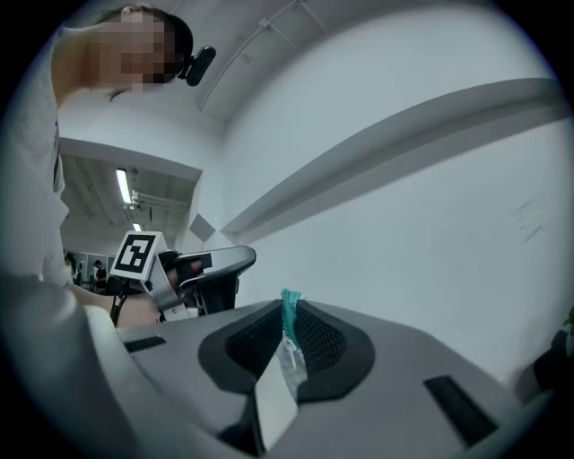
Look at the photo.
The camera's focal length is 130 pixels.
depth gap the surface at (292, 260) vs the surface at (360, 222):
20.8 cm
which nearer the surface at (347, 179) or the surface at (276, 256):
the surface at (347, 179)
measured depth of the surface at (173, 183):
232.6 cm
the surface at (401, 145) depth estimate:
41.6 cm
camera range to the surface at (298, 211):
74.1 cm
